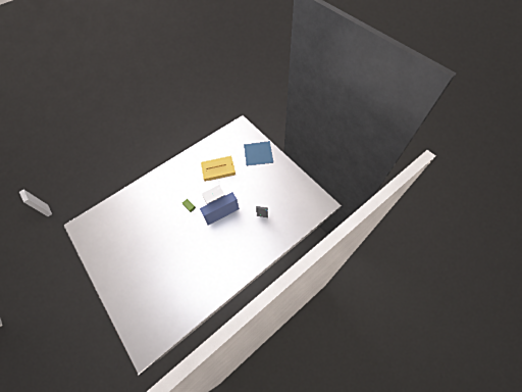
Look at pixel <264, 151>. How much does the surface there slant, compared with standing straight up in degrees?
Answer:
90°
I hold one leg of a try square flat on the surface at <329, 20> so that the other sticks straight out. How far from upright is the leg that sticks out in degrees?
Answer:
90°
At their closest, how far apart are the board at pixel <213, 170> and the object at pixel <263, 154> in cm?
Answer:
4.4 cm
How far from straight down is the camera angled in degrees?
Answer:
29°
